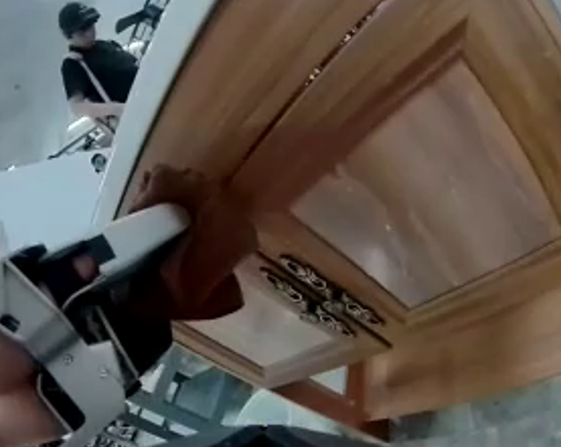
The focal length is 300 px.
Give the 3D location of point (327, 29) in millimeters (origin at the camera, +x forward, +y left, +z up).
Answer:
(160, -26, 108)

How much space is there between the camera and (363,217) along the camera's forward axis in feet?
0.779

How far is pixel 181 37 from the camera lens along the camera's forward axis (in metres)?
0.171

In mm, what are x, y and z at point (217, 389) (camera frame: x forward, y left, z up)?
(1095, 256, -666)

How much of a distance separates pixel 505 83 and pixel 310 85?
11.4 cm

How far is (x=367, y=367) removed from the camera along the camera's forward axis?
63.2 cm

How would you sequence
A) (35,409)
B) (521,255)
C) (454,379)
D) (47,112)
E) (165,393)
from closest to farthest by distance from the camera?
(35,409)
(521,255)
(454,379)
(165,393)
(47,112)

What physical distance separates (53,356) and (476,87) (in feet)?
0.929

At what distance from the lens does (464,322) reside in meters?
0.259

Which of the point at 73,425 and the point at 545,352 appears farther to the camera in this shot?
the point at 545,352

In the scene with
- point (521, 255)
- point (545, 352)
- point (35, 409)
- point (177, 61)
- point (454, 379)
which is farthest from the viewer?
point (454, 379)

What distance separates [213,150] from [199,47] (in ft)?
0.233

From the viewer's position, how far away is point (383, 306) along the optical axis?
291 mm

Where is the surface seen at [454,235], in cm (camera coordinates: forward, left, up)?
(22.8, -13.9, -0.6)

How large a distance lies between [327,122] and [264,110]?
4.0 cm

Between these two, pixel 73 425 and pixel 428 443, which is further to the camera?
pixel 428 443

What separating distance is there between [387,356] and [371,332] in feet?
1.180

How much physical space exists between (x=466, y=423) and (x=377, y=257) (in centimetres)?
51.0

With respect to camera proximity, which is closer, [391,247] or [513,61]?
[513,61]

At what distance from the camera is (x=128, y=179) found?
0.814 ft

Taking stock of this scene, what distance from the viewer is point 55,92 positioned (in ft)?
12.699

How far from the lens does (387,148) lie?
0.199 metres

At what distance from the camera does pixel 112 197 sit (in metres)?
0.263
